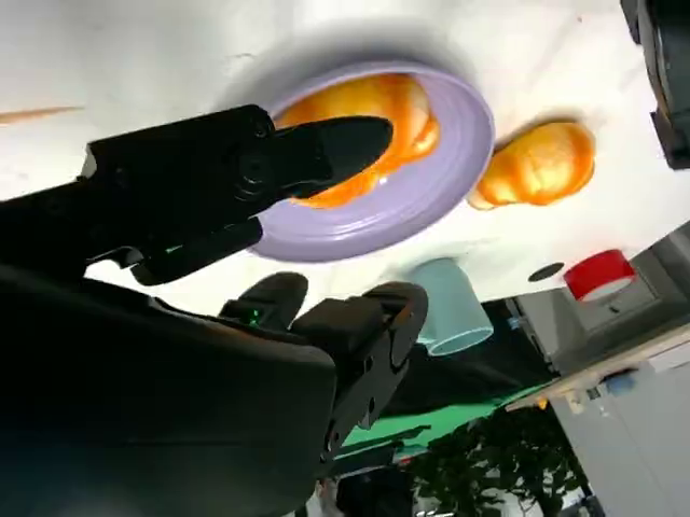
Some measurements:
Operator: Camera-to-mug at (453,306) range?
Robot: About 463 millimetres.
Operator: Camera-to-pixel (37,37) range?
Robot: About 178 millimetres.
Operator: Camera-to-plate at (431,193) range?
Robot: About 343 millimetres.
